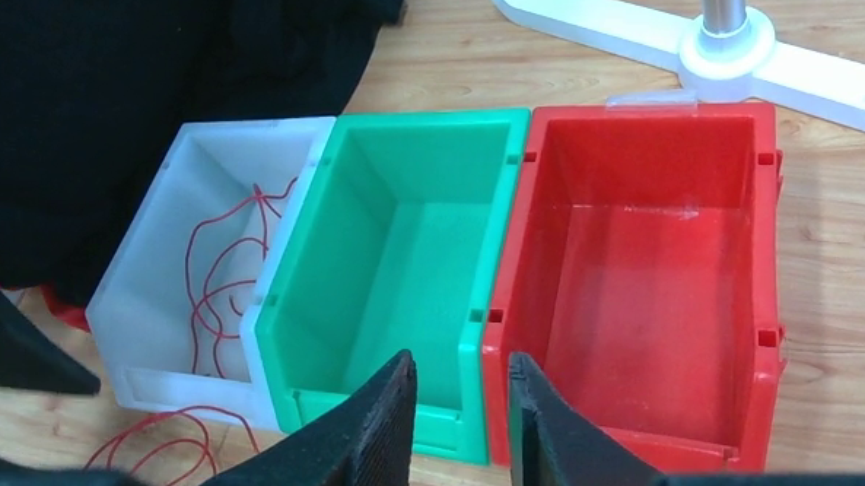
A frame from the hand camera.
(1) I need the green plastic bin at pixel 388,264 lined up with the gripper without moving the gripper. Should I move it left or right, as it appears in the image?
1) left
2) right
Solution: 2
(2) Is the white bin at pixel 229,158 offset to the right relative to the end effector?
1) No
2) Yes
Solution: 1
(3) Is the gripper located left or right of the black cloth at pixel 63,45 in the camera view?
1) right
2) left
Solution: 1
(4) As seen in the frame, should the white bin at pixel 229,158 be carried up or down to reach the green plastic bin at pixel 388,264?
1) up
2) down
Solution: 2
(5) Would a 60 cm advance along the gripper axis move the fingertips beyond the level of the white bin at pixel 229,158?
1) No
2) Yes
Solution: 2
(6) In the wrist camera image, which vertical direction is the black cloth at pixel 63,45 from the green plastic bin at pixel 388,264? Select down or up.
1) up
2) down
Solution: 1
